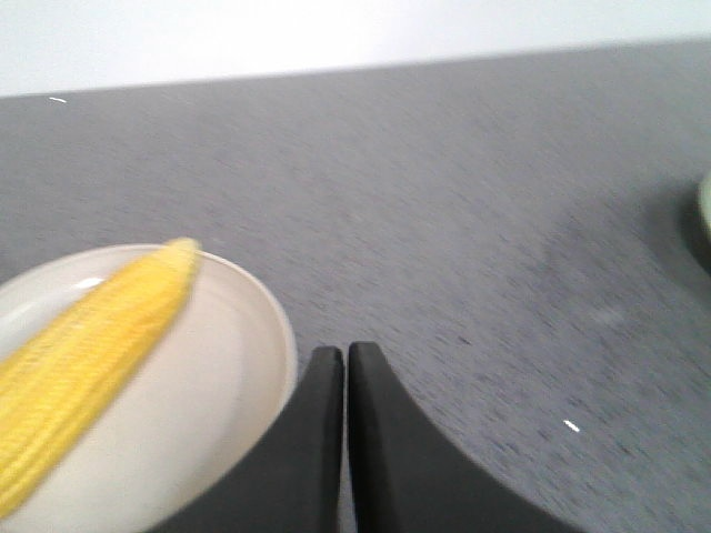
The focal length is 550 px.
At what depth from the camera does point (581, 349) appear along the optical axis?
12.97 inches

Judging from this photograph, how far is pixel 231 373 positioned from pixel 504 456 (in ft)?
0.486

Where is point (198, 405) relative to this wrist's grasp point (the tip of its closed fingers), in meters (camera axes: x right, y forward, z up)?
(-0.077, 0.167, -0.057)

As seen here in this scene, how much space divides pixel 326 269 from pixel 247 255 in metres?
0.057

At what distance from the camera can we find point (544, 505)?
0.259 metres

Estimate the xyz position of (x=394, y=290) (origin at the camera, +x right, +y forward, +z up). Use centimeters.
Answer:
(3.2, 36.2, -3.4)

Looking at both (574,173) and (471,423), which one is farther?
(574,173)

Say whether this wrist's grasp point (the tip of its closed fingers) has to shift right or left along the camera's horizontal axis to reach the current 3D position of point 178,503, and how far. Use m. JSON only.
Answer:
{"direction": "left", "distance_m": 0.074}

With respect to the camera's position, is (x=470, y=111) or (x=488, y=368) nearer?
(x=488, y=368)

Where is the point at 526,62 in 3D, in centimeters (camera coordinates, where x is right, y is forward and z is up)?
(20.7, 63.8, 20.2)

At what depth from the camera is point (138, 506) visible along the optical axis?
243mm

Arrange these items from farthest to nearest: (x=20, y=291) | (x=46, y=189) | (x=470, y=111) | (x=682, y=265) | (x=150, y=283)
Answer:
(x=470, y=111) > (x=46, y=189) > (x=682, y=265) > (x=20, y=291) > (x=150, y=283)

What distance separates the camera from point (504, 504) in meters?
0.064

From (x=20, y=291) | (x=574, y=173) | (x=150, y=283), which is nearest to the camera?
(x=150, y=283)

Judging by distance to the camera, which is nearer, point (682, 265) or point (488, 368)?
point (488, 368)

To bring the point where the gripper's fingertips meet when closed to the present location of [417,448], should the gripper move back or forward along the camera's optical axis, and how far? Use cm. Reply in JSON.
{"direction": "back", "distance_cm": 4.3}

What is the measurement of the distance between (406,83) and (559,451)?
0.417m

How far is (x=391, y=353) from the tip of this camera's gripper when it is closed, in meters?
0.207

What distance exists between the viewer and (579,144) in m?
0.506

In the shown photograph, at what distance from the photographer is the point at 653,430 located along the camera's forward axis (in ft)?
0.953

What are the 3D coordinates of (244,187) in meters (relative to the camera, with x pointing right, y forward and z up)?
(-0.082, 0.445, 0.042)

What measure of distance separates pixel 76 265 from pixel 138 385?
9.7cm

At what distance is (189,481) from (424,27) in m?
0.550

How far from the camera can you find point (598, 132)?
52.5 centimetres

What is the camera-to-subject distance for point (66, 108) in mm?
530

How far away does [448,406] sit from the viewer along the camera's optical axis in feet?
0.976

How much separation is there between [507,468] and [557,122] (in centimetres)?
36.9
